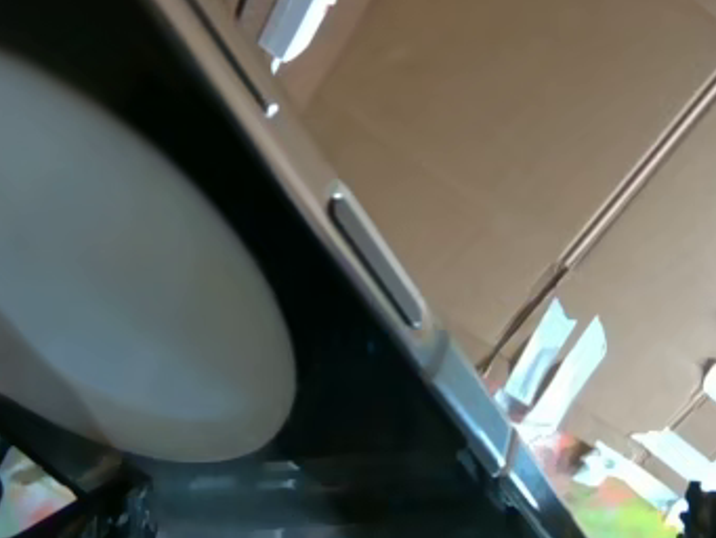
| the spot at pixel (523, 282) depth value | 101.3 cm |
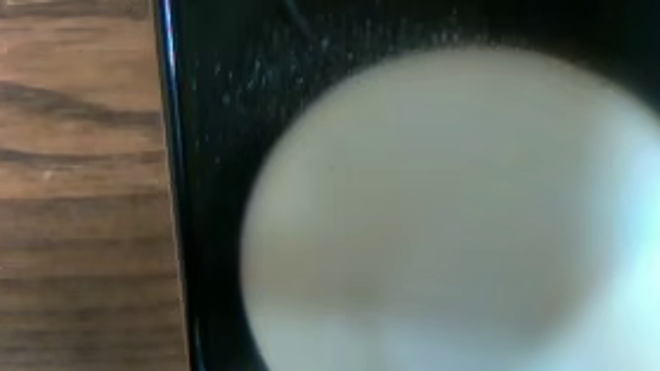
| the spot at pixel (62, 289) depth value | 11.1 cm |
